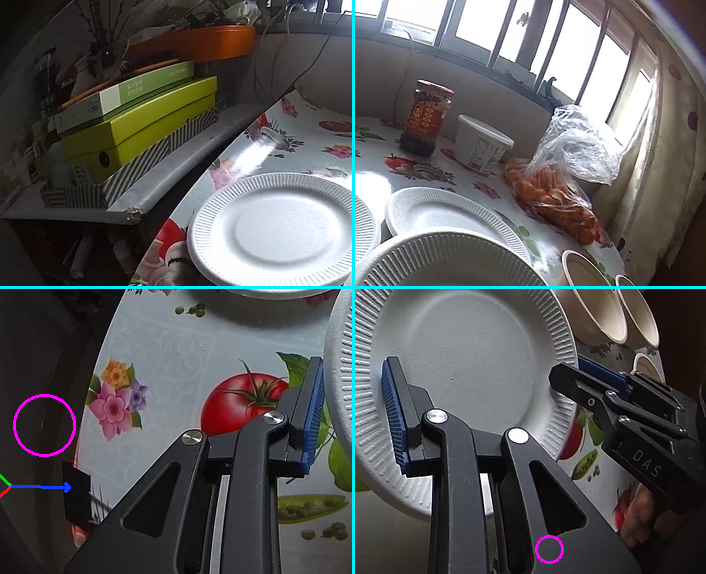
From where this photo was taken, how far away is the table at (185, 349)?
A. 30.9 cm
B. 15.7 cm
B
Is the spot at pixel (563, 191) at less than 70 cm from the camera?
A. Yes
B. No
A
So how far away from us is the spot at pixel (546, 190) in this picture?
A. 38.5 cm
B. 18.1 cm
A
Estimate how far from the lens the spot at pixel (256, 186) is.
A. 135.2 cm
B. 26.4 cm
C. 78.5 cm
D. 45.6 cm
B
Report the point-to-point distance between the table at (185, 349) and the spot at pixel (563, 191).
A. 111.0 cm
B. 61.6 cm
B
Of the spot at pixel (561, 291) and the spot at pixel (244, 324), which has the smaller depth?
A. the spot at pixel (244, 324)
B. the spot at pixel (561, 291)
A
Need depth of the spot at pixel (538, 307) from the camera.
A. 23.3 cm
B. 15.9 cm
B
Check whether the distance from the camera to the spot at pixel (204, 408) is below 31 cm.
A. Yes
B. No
A
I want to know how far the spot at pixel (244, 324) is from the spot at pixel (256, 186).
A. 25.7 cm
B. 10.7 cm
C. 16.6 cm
C
